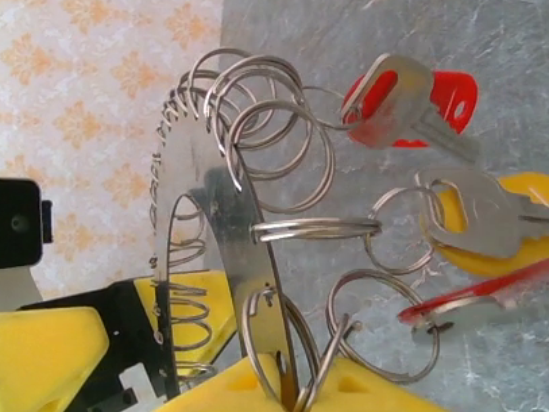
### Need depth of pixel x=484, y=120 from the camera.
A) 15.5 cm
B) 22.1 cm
B) 22.1 cm

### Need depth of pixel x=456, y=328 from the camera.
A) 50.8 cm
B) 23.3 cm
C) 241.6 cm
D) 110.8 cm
B) 23.3 cm

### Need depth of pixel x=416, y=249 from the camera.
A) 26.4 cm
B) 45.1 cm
A) 26.4 cm

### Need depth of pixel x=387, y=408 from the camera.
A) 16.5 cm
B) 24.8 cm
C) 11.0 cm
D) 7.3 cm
D) 7.3 cm

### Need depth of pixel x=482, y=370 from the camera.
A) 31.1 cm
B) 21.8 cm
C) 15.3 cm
B) 21.8 cm

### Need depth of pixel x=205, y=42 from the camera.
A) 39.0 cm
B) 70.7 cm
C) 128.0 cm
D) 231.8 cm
B) 70.7 cm

